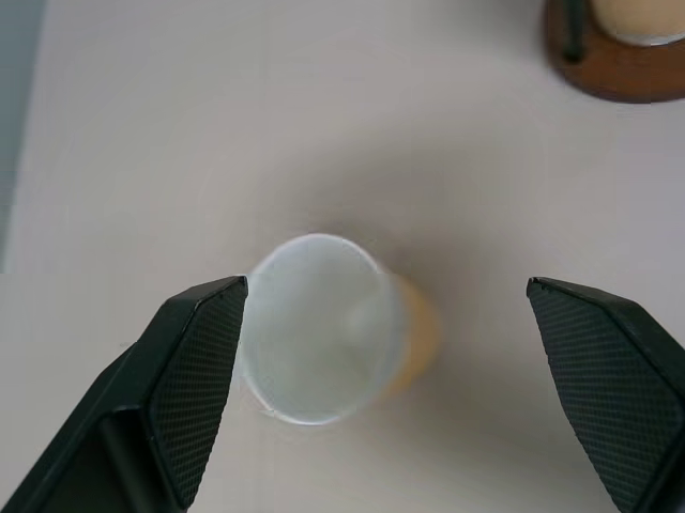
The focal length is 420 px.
What's the depth to the point at x=578, y=373 (cm)?

8.2 cm

Determine whether the point at x=448, y=359 is positioned farther from the camera than the point at x=211, y=418.

yes

In this picture, how far from the camera is the point at x=606, y=481 (cm)?

7.5 cm

the depth at the point at x=611, y=468 (cm)?

7.3 cm

The point at x=611, y=468 is how far from the point at x=172, y=393 (cm)?

7.6 cm

Is the point at x=658, y=400 less than 4.5 cm out from the lens?

no

Has the point at x=172, y=393 got more than 4 cm of space between it and the camera?

yes

